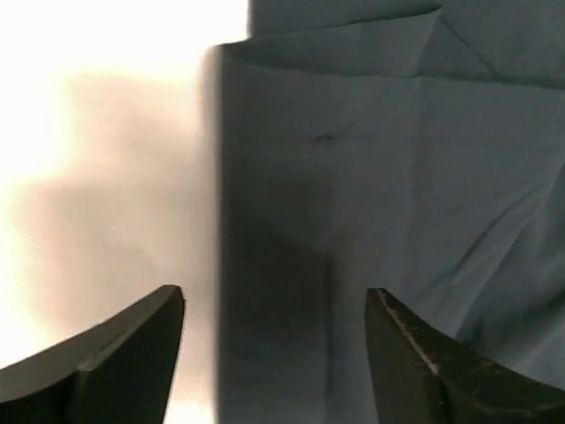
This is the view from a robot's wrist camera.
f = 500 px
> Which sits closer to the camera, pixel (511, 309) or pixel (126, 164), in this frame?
It's pixel (126, 164).
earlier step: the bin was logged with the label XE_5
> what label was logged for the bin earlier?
XE_5
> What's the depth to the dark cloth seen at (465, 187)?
It's about 18.6 cm away.
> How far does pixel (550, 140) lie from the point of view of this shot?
Depth: 18.8 cm.
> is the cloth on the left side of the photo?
no, it's on the right
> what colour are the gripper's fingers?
the gripper's fingers are black.
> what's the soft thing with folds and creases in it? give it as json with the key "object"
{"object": "cloth"}
